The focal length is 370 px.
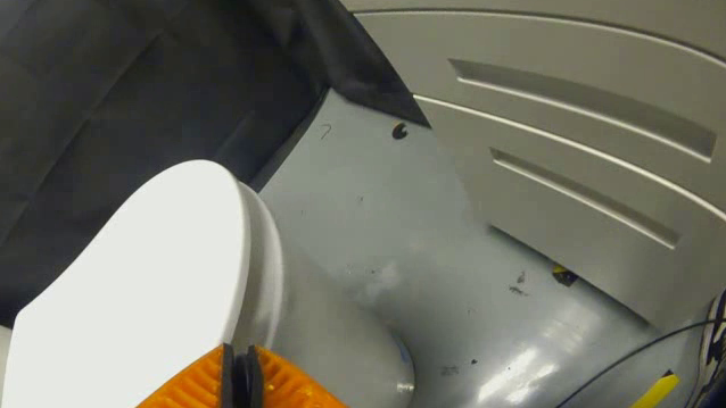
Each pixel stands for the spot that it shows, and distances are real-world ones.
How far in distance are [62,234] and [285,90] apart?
0.873 metres

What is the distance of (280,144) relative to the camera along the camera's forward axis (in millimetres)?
1159

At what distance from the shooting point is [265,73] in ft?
3.495

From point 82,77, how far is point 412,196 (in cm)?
89.8

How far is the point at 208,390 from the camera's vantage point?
0.333 ft

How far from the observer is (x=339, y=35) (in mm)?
962

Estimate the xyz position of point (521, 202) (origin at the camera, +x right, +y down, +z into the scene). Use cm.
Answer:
(18.7, -0.1, 40.7)

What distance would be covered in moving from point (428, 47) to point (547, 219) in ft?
0.809

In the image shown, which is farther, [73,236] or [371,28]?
[73,236]

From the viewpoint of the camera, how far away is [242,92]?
1.039m

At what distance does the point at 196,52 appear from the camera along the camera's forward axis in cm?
90.7

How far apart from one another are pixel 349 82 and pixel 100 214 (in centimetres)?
86.6

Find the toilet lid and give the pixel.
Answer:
(129, 308)

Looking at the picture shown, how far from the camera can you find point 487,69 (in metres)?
0.255

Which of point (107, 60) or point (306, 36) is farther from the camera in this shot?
point (306, 36)

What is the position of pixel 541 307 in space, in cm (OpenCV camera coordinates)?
(26.9, 16.3, 47.7)

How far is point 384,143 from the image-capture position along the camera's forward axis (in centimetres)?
82.1

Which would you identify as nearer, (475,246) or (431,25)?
(431,25)
